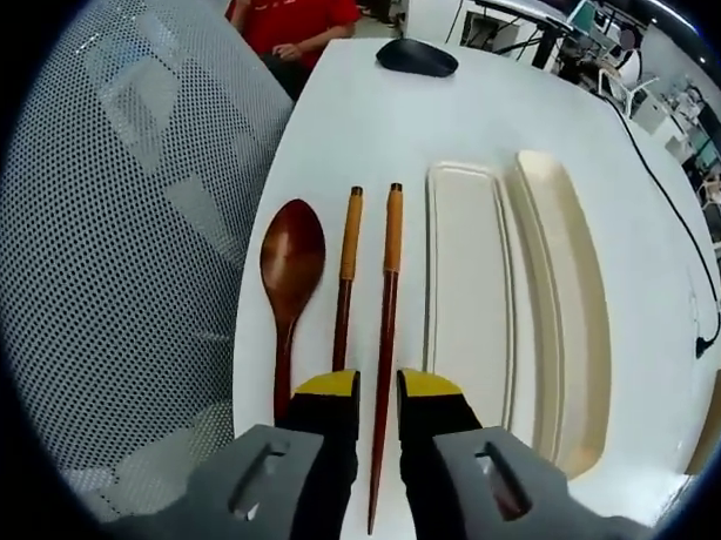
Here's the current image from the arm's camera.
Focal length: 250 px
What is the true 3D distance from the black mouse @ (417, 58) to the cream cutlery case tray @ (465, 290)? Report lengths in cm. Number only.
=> 27.1
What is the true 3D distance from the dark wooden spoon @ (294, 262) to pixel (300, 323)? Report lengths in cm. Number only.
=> 3.5
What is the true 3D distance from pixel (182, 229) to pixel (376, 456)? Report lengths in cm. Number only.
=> 17.8
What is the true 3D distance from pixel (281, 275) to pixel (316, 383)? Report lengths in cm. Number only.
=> 6.4
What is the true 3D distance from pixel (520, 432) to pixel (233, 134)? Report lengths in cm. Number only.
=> 29.4
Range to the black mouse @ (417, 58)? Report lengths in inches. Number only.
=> 8.2
